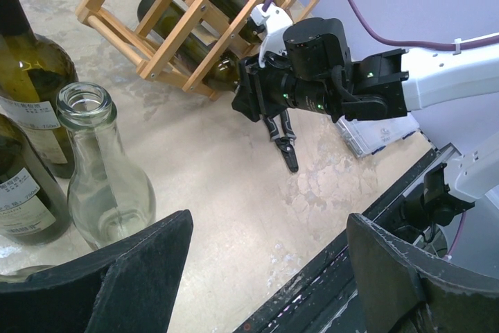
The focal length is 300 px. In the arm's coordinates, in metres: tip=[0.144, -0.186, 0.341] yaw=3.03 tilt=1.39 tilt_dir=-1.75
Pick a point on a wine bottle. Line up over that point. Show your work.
Wine bottle: pixel (222, 78)
Where the gripper would land: (197, 301)
Error right in the picture: about -0.018 m (measured in the arm's xy plane; from this camera angle, the point appears right of the landing spot)
Error up in the picture: about 0.338 m
Picture right, in the arm's axes = (cos(yaw), sin(yaw)) = (cos(3.03), sin(3.03)) = (-0.994, 0.111)
Picture up, in the arm's axes = (-sin(yaw), cos(yaw)) = (-0.111, -0.994)
Move = error right * picture right + error up * picture up = -0.018 * (-0.994, 0.111) + 0.338 * (-0.111, -0.994) = (-0.020, -0.338) m
Target = tip + move = (0.144, -0.186) + (-0.020, -0.338) = (0.124, -0.524) m
Distance to move = sqrt((-0.020)^2 + (-0.338)^2) = 0.339 m
Lined up already (within 0.02 m)? 0.339 >= 0.02, so no
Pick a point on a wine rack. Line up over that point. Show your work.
Wine rack: pixel (158, 66)
Where the gripper would land: (197, 301)
Error right in the picture: about -0.102 m
Error up in the picture: about 0.245 m
Picture right, in the arm's axes = (cos(yaw), sin(yaw)) = (cos(3.03), sin(3.03)) = (-0.994, 0.111)
Picture up, in the arm's axes = (-sin(yaw), cos(yaw)) = (-0.111, -0.994)
Move = error right * picture right + error up * picture up = -0.102 * (-0.994, 0.111) + 0.245 * (-0.111, -0.994) = (0.074, -0.255) m
Target = tip + move = (0.144, -0.186) + (0.074, -0.255) = (0.218, -0.441) m
Distance to move = sqrt(0.074^2 + (-0.255)^2) = 0.266 m
Lined up already (within 0.02 m)? 0.266 >= 0.02, so no
